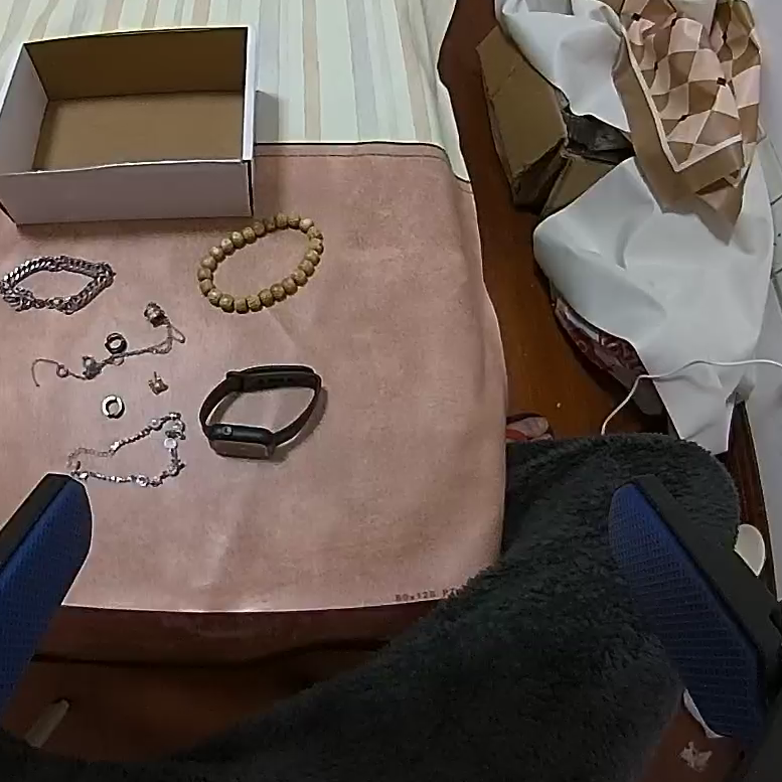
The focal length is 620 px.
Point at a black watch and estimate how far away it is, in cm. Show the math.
Pixel: (240, 443)
Opposite edges: (199, 411), (313, 411)
Apparent size = 313 − 199 = 114 px
Actual size ≈ 7.0 cm
Distance = focal length × actual size / apparent size = 620 × 7.0 / 114 = 38.1 cm
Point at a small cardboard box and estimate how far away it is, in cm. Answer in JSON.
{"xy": [111, 125], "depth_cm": 43.9}
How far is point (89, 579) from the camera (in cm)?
32.7
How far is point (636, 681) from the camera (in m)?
0.247
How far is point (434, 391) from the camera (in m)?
0.395
